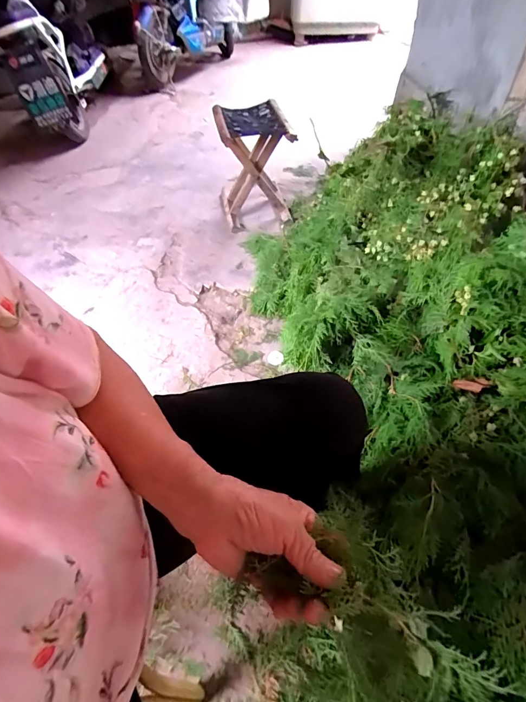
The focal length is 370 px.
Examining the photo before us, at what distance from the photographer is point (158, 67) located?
2166mm

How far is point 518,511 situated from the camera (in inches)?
21.75

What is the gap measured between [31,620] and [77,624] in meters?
0.036

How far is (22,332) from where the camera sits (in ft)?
0.749

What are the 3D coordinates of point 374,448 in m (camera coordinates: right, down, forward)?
(0.212, 0.185, 0.708)

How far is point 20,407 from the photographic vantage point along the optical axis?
0.747ft

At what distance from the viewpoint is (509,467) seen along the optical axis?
22.77 inches

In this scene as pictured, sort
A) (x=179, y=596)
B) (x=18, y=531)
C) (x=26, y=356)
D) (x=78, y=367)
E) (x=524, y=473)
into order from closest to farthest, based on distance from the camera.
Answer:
1. (x=18, y=531)
2. (x=26, y=356)
3. (x=78, y=367)
4. (x=524, y=473)
5. (x=179, y=596)

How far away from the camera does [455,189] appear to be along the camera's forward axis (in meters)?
0.915

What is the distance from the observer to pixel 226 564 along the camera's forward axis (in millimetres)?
286

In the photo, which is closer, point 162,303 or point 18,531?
point 18,531

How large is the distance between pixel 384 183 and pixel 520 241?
1.273ft

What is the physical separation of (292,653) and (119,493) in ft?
1.635

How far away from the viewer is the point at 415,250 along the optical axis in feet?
2.746

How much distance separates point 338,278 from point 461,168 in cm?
38.3

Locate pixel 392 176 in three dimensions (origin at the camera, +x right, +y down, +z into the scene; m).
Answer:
(0.351, -0.474, 1.008)

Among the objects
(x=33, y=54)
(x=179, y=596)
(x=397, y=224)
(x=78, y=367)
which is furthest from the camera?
(x=33, y=54)

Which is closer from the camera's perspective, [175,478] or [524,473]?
[175,478]

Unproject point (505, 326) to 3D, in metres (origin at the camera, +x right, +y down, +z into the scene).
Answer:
(0.431, -0.045, 0.663)

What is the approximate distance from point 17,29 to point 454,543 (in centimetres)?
220.4

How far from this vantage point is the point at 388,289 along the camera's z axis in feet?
2.914

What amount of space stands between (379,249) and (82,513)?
86.1 cm

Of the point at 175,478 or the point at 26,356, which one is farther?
the point at 175,478
